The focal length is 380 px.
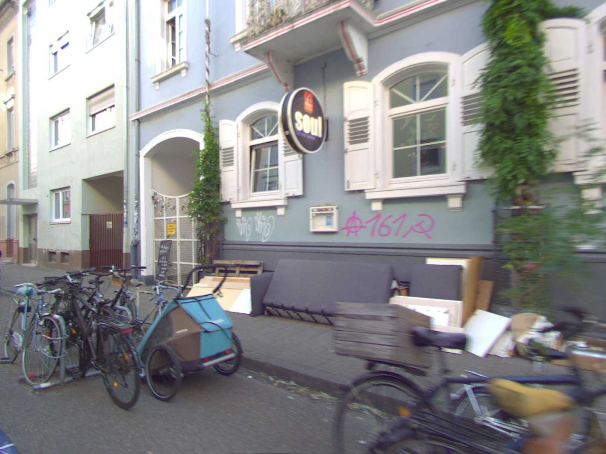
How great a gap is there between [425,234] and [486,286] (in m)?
1.01

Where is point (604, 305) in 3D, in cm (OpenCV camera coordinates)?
(324, 83, 434)

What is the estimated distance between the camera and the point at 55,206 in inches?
556

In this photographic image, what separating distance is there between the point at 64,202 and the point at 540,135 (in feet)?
49.2

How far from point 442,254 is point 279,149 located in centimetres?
346

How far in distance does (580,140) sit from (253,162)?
17.7 ft

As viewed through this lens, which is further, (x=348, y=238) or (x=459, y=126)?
(x=348, y=238)

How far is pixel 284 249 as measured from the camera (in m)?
6.93

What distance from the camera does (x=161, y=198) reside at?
10078mm

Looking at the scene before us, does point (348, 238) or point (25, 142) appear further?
point (25, 142)

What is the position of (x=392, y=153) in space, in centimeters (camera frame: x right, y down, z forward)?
(139, -111, 599)

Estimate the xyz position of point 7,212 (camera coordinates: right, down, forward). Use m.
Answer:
(-14.24, -0.68, 17.20)

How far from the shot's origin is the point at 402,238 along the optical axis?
572 centimetres

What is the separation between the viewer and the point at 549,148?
4470mm

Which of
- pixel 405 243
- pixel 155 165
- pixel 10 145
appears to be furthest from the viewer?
pixel 10 145

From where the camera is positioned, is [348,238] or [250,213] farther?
[250,213]

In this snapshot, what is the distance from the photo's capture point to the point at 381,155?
5.91 meters

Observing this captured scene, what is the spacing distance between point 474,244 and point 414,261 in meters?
0.81

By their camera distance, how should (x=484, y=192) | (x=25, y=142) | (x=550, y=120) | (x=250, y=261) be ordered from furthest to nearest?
(x=25, y=142) → (x=250, y=261) → (x=484, y=192) → (x=550, y=120)

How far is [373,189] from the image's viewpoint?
585 centimetres

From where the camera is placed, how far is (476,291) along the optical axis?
5.02 meters

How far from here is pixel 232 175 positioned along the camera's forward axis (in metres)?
7.84

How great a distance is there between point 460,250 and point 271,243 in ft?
10.9
